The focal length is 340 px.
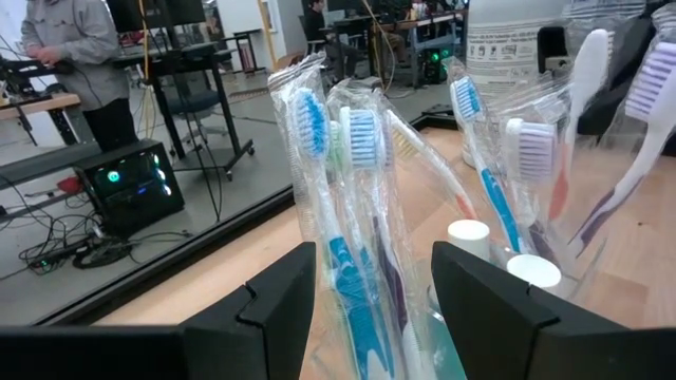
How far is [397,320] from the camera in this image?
0.130 metres

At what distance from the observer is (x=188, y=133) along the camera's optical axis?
325.6 cm

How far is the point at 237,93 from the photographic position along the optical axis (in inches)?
195.62

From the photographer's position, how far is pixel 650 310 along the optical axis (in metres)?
0.236

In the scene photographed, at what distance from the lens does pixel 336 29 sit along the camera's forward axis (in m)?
4.079

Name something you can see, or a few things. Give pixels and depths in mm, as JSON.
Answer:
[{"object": "person", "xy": [69, 53], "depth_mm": 1927}]

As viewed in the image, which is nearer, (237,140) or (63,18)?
(63,18)

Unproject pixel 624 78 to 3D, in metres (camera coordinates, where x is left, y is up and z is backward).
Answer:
(-0.160, 0.065, -0.190)

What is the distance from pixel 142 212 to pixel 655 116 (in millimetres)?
2444

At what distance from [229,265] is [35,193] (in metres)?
2.515

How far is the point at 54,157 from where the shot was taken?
194.4cm

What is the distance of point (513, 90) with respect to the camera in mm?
388

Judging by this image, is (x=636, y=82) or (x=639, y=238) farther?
(x=639, y=238)

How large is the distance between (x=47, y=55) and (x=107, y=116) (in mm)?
413

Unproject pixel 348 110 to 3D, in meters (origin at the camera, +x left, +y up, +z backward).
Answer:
(-0.003, 0.034, -0.139)

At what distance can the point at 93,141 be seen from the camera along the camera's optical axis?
2.098 meters

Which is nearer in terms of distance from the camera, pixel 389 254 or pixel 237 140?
pixel 389 254

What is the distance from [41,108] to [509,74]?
7.522ft
